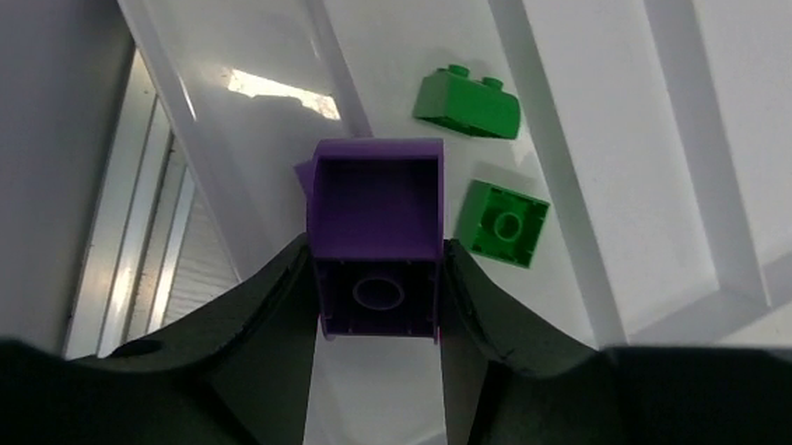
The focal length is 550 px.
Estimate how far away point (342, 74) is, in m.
0.242
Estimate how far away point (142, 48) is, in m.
0.193
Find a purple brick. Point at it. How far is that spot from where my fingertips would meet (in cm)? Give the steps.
Where the fingertips would meet: pixel (379, 246), depth ≈ 14.9 cm
Purple brick: pixel (375, 207), depth ≈ 13.7 cm
Ahead = object depth - fingertip depth = 13.7 - 14.9 = -1.2 cm
Right of the fingertips ≈ 0.0 cm
Down from the fingertips ≈ -1.1 cm
Straight-line distance = sqrt(ahead^2 + right^2 + down^2) = sqrt((-1.2)^2 + 0.0^2 + (-1.1)^2) = 1.6 cm
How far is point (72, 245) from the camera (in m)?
0.231
